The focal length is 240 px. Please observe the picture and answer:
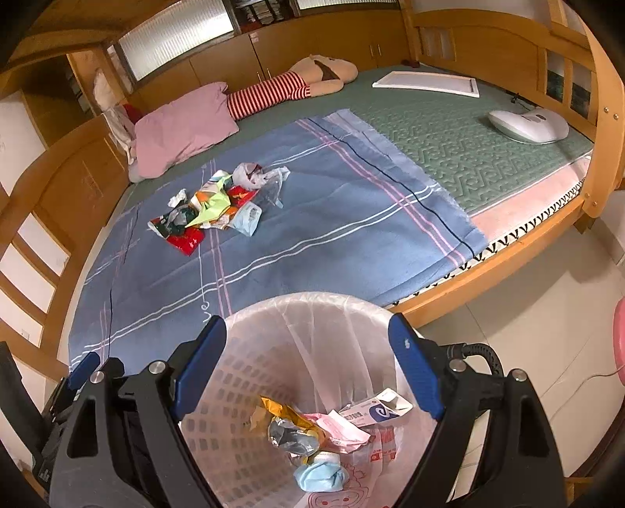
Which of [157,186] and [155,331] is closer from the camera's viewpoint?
[155,331]

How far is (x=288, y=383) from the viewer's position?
31.1cm

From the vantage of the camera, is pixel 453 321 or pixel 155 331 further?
pixel 453 321

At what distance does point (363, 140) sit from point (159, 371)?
613mm

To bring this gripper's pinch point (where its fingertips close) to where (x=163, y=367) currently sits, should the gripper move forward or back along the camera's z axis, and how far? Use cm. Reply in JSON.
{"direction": "back", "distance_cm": 6.0}

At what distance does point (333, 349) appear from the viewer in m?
0.258

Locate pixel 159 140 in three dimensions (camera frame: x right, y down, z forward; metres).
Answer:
(-0.675, -0.509, 0.842)

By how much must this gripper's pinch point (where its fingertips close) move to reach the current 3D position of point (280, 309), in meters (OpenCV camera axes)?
(-0.031, 0.020, 0.109)

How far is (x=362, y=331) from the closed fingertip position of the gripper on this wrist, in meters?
0.106

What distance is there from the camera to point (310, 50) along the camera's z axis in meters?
1.099

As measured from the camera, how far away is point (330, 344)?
0.252m

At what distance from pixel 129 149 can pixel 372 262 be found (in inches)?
53.20

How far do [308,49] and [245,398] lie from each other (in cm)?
168.1

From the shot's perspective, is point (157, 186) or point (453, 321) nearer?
point (453, 321)

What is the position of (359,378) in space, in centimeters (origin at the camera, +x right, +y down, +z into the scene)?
(6.3, 15.8, 27.2)

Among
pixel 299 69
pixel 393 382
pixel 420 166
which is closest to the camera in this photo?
pixel 393 382

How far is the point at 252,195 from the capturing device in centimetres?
48.1

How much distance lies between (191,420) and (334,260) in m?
0.287

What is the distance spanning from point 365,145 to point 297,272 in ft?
1.222

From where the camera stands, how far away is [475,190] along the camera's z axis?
35.9 cm

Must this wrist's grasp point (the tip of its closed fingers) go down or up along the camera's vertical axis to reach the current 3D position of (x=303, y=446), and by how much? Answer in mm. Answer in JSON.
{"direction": "down", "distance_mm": 189}

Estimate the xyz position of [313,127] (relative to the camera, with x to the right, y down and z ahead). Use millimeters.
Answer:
(11, -392, 678)

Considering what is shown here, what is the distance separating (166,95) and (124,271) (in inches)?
49.33

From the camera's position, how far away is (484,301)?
22.22 inches

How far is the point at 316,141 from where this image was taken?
60.8 cm

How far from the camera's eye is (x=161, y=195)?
2.330 feet

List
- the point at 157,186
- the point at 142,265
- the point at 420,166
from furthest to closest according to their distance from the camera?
the point at 157,186, the point at 142,265, the point at 420,166
